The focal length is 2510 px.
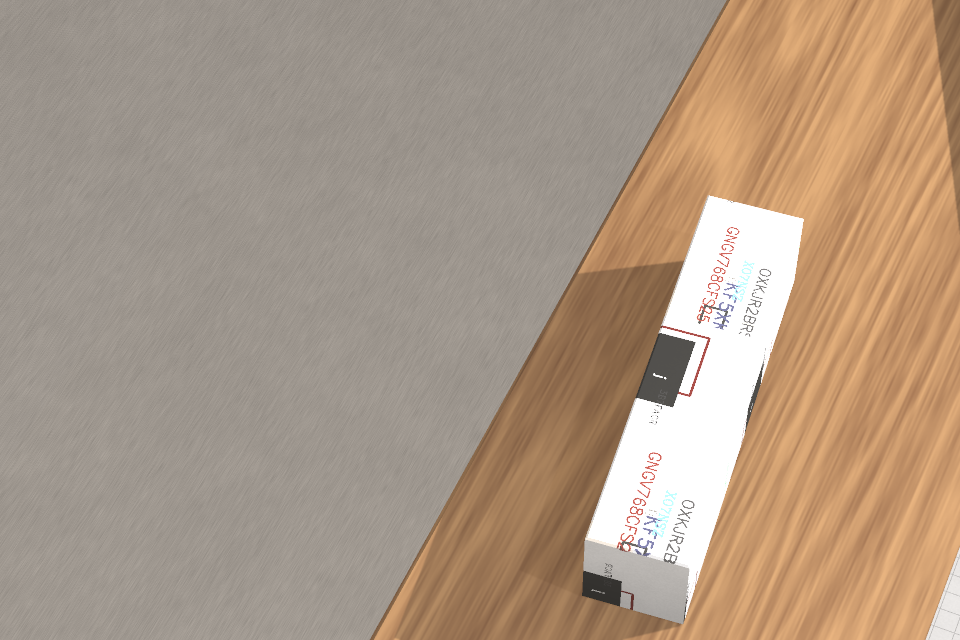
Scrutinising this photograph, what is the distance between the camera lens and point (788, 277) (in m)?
1.03

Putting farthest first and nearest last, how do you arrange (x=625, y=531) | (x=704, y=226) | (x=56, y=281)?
1. (x=56, y=281)
2. (x=704, y=226)
3. (x=625, y=531)

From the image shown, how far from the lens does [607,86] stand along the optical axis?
2.36m

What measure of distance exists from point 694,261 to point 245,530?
1119 millimetres

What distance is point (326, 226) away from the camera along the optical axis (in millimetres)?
2266

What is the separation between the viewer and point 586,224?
2.27m

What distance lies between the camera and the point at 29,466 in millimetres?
2116

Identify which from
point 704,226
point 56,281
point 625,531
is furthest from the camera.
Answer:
point 56,281

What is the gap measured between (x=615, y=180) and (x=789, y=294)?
124.7 centimetres

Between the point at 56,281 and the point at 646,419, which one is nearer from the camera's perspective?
the point at 646,419

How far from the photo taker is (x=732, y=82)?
44.34 inches

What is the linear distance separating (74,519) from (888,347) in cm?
117.2

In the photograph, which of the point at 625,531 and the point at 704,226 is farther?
the point at 704,226

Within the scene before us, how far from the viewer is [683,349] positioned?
986 mm

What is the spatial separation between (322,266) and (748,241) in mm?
1247

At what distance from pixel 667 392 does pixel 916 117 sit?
8.61 inches

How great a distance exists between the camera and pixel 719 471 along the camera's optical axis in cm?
95.3

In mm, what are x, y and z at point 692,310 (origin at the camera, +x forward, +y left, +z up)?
(997, -84, 4)

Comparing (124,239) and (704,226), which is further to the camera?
(124,239)

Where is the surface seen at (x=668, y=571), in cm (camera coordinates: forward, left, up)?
(93.5, -7.0, -9.4)

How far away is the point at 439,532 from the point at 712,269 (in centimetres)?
15.2

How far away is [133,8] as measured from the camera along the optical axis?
2.43m

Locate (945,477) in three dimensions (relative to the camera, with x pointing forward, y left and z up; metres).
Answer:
(1.002, -0.186, -0.063)
